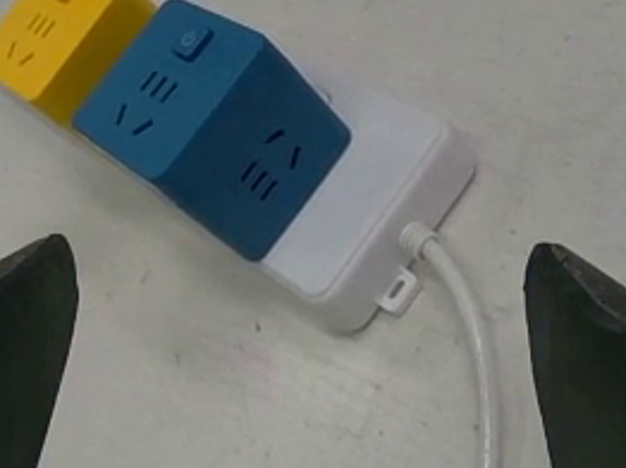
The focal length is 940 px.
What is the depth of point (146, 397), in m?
0.36
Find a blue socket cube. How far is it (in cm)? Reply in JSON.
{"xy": [201, 111], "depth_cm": 29.1}
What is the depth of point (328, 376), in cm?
32.5
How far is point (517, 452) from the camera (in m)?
0.28
